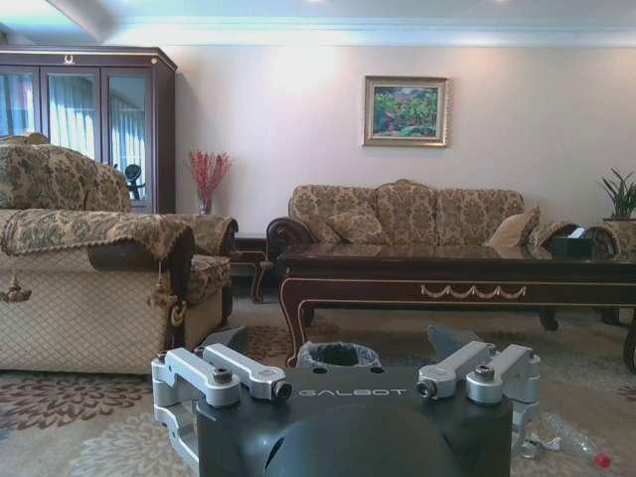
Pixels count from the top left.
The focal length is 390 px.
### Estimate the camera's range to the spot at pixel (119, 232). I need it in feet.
4.3

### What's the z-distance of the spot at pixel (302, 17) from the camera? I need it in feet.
11.7

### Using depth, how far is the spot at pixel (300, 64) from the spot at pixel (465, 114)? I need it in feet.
5.3

